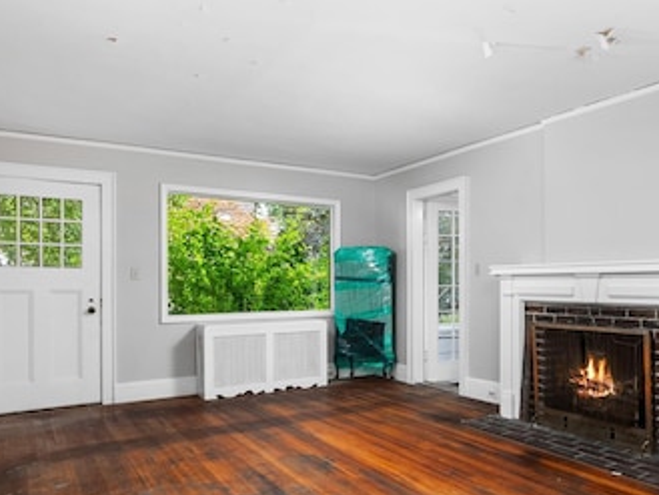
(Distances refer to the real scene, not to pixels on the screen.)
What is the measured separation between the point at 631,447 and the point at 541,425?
2.52ft

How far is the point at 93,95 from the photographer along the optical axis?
4363 millimetres

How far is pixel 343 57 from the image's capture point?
3421mm

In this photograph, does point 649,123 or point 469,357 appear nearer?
point 649,123

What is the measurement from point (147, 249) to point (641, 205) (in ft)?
14.5

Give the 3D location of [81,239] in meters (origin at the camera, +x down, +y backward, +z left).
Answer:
(-0.04, -5.66, 2.14)

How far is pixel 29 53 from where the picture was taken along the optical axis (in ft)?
12.1

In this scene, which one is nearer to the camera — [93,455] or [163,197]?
[93,455]

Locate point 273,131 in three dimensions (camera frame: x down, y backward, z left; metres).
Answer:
(-0.96, -5.09, 0.42)

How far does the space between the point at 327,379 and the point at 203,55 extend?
373 cm

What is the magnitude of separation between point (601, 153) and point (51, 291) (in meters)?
4.70

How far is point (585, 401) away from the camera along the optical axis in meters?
3.69

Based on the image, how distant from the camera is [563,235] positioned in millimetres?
4179

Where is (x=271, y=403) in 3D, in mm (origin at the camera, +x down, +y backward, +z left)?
(1417, -5242, 484)

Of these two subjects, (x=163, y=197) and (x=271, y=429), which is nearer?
(x=271, y=429)

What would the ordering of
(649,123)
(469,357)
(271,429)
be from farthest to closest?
1. (469,357)
2. (271,429)
3. (649,123)

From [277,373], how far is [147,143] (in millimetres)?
2462

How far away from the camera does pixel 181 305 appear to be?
23.9ft

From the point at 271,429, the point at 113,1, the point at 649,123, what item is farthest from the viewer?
the point at 271,429

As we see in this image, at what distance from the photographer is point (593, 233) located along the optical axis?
3.93 metres

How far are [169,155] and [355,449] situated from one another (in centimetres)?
358

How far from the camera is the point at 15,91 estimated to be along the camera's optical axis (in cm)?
436

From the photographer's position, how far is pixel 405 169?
6375 millimetres
